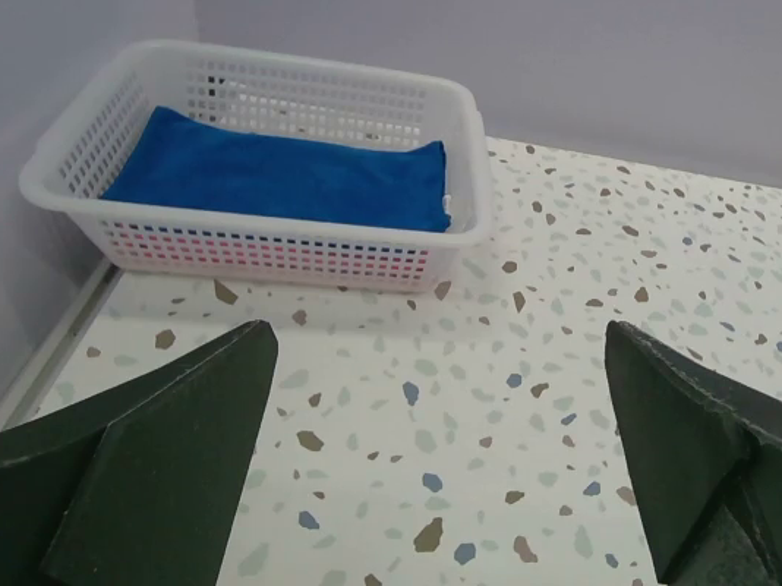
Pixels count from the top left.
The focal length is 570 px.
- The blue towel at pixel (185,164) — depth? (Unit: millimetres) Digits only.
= 534
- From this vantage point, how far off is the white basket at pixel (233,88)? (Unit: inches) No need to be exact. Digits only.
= 24
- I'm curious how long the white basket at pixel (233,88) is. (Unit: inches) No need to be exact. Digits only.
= 14
